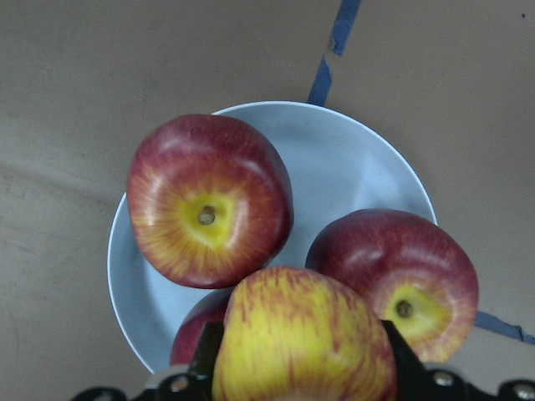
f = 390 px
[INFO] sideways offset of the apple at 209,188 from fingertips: 3.6 cm to the left.
